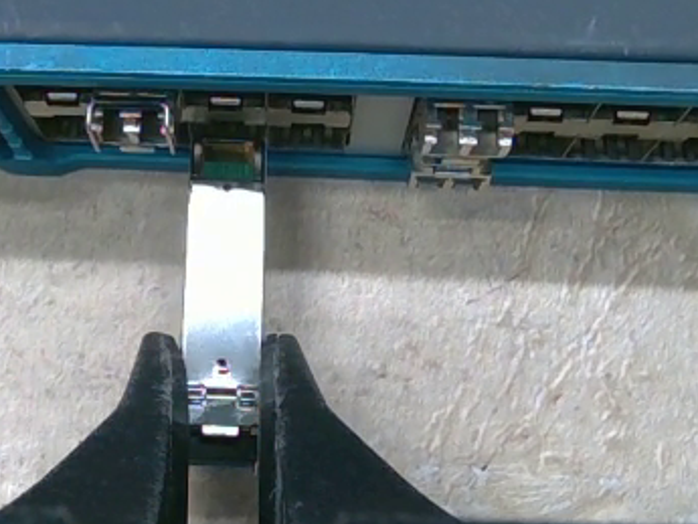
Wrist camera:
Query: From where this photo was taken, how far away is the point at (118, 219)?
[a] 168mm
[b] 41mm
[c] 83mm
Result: [a]
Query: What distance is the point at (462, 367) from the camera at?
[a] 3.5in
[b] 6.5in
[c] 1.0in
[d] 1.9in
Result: [b]
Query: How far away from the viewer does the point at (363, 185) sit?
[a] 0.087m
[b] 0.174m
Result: [b]
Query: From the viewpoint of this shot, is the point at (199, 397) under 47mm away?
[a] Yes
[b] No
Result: [b]
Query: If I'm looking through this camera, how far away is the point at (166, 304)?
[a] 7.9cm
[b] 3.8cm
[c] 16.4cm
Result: [c]
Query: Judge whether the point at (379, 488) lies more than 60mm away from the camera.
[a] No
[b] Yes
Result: [b]
